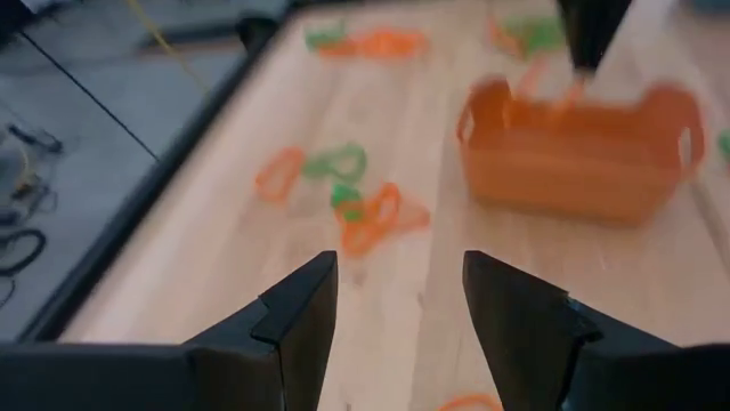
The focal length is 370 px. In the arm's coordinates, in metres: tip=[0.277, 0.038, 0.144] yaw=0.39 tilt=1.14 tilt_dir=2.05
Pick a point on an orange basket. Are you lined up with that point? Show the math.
Orange basket: at (614, 148)
Spot straight below the gripper: below the picture
Offset right in the picture ~ 0.171 m
Offset up in the picture ~ 0.186 m
Picture right, in the arm's axes = (cos(yaw), sin(yaw)) = (cos(0.39), sin(0.39)) = (0.925, 0.380)
Picture up, in the arm's axes = (-sin(yaw), cos(yaw)) = (-0.380, 0.925)
Move = offset right * picture right + offset up * picture up = 0.171 * (0.925, 0.380) + 0.186 * (-0.380, 0.925) = (0.087, 0.237) m
Target = tip + move = (0.277, 0.038) + (0.087, 0.237) = (0.364, 0.275) m
Length of the move = sqrt(0.087**2 + 0.237**2) = 0.252 m
Lined up (within 0.02 m)? 0.252 >= 0.02, so no
